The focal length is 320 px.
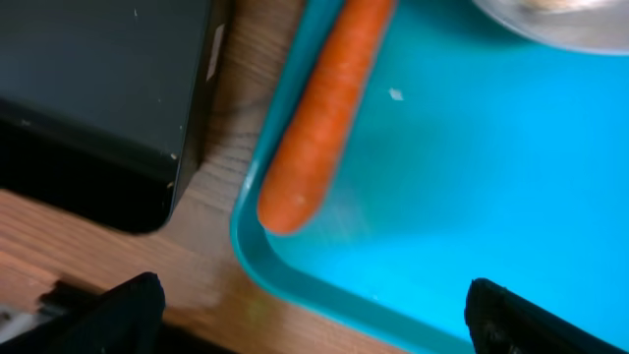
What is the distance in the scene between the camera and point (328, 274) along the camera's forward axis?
0.203 m

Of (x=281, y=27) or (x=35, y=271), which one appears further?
(x=35, y=271)

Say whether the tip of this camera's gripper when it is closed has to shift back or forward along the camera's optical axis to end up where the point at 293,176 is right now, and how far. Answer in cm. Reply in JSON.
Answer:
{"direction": "forward", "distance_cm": 5.0}

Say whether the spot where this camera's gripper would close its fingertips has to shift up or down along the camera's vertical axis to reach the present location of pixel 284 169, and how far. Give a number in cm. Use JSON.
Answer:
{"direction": "up", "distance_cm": 3.7}

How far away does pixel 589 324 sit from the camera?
0.193m

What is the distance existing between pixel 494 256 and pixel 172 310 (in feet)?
0.749

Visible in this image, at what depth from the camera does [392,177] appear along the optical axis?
0.168 m

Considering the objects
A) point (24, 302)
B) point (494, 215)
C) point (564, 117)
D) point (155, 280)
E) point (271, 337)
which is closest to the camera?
point (155, 280)

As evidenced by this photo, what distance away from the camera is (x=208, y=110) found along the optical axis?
0.161 m

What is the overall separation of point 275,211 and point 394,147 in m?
0.067

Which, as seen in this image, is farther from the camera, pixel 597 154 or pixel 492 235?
pixel 492 235

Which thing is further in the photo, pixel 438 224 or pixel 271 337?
pixel 271 337

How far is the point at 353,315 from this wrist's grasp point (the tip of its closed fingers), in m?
0.123

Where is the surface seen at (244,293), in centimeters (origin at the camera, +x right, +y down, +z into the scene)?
(-5.0, 8.1, 22.5)

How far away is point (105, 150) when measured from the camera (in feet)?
0.610

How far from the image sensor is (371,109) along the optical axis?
0.506ft

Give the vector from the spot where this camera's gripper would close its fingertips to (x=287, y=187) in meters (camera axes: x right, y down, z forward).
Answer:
(-0.012, -0.029, 0.051)

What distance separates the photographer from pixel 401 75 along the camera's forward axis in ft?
0.478

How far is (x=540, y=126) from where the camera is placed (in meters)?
0.147

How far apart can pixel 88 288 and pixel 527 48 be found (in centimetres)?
32.1

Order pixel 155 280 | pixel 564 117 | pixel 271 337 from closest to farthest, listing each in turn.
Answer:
pixel 155 280, pixel 564 117, pixel 271 337

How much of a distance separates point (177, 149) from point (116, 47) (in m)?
0.058

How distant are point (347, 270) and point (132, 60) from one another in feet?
0.550

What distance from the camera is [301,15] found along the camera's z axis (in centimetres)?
14.2

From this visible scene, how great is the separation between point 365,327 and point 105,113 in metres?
0.199

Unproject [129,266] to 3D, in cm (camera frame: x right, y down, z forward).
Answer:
(-13.4, 6.4, 22.9)

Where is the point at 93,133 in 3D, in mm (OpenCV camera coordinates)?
(-127, -26, 182)
